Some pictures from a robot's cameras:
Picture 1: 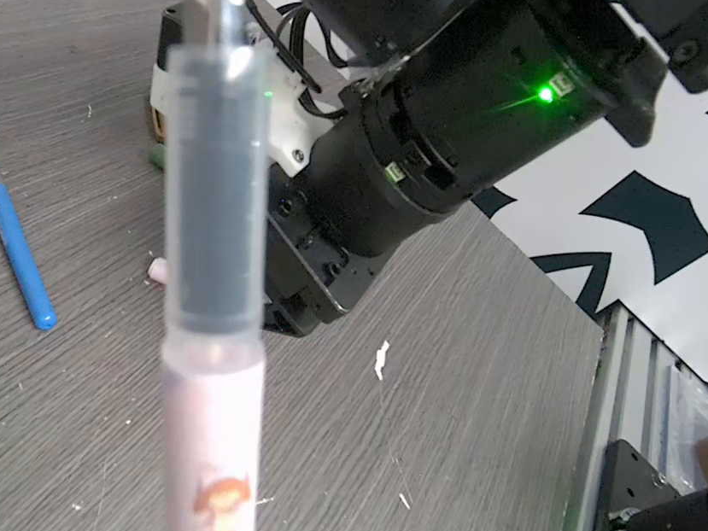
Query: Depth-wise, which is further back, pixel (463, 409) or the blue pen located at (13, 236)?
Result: pixel (463, 409)
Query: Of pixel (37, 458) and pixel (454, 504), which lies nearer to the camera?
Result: pixel (37, 458)
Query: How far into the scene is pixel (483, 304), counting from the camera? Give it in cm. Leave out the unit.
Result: 53.2
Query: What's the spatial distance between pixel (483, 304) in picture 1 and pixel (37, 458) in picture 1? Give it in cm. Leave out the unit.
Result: 39.9
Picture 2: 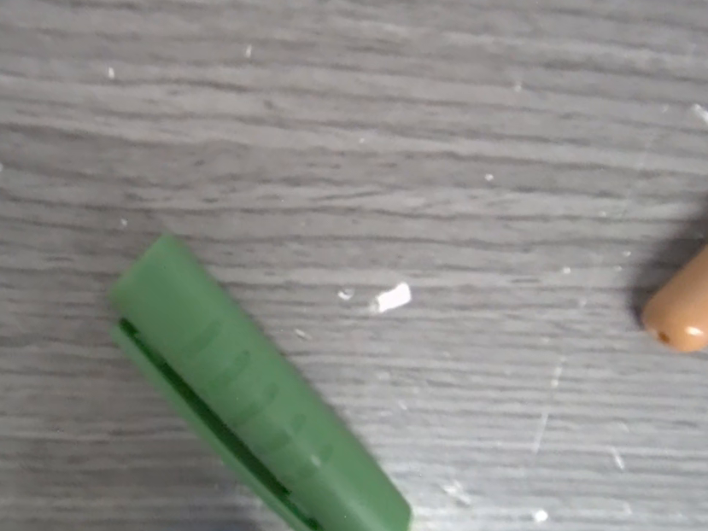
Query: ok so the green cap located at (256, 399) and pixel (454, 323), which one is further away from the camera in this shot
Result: pixel (454, 323)
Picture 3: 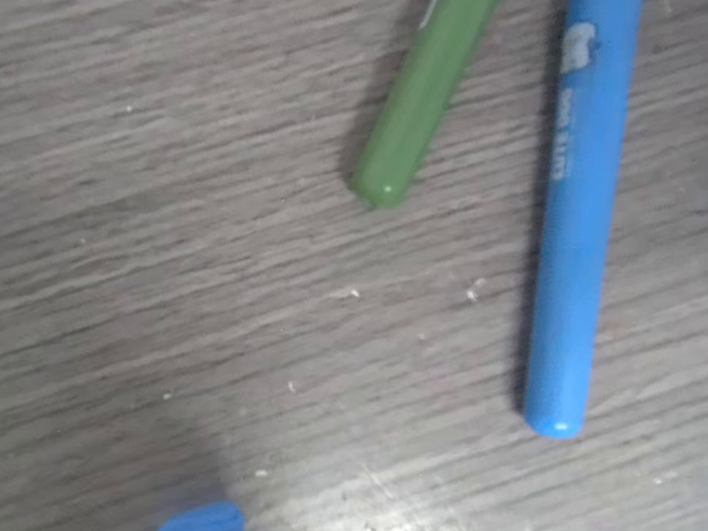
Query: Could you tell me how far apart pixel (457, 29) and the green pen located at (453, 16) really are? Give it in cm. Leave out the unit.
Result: 0.2
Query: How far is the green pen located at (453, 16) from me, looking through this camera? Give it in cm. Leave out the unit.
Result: 11.2
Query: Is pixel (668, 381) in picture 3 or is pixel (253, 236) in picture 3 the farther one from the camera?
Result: pixel (668, 381) in picture 3
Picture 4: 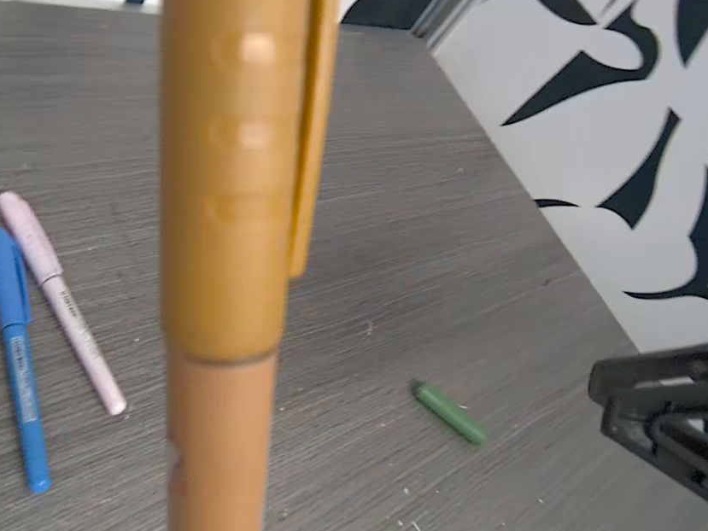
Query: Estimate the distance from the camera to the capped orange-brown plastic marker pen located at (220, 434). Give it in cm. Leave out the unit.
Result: 5.7
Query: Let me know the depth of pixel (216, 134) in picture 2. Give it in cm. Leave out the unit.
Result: 8.7
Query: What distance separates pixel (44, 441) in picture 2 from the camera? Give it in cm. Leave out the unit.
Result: 7.9
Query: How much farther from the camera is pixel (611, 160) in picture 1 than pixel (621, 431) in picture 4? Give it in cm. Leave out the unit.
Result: 42.9
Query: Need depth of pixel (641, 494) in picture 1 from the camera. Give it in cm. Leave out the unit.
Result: 46.6
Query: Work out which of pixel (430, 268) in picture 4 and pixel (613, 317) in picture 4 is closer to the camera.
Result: pixel (430, 268) in picture 4
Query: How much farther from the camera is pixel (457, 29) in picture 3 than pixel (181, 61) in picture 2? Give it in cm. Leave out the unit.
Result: 2.7
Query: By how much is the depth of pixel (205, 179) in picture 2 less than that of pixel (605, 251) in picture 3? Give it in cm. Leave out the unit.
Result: 3.4
